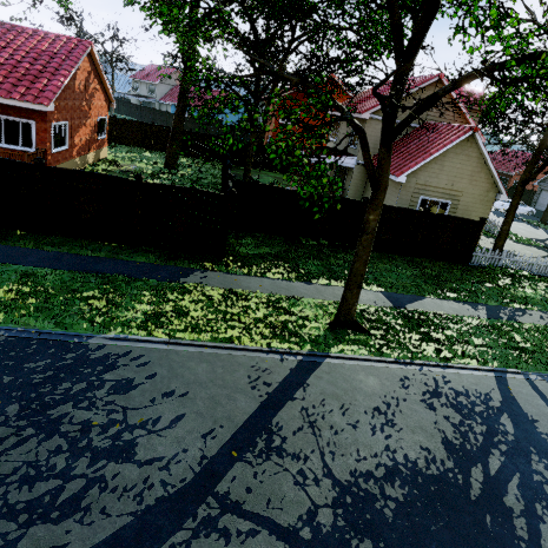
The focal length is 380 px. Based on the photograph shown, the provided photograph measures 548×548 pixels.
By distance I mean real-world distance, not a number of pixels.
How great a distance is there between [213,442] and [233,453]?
1.33ft

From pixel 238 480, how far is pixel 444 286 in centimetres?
1246

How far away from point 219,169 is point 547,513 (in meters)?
29.3

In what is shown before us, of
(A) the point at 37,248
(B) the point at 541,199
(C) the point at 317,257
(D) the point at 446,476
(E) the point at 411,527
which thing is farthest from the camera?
(B) the point at 541,199

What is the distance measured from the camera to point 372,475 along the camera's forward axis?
6.89 m

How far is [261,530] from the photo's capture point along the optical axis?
18.6ft

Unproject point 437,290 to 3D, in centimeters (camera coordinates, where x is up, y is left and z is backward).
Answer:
(-60, -653, -1511)

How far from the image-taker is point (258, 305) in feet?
37.4

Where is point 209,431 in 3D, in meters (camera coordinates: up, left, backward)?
(-2.80, 1.16, -7.04)

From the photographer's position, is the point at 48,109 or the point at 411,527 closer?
the point at 411,527

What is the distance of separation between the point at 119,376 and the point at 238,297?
446cm

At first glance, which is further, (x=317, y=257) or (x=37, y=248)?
(x=317, y=257)

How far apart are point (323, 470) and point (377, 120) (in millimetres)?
22599

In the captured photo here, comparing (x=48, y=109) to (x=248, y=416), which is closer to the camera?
(x=248, y=416)

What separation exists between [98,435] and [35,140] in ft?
52.4

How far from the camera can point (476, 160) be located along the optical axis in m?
20.8

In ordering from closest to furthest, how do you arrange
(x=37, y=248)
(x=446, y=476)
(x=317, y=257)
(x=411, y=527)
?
(x=411, y=527) → (x=446, y=476) → (x=37, y=248) → (x=317, y=257)

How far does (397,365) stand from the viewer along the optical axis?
1016 cm

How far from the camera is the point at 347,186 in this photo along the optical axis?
26.1 m

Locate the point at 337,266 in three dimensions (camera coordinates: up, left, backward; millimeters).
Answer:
(344, -2593, -15351)

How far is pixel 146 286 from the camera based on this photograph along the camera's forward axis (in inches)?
437

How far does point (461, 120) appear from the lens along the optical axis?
24593mm

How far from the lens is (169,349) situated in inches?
353
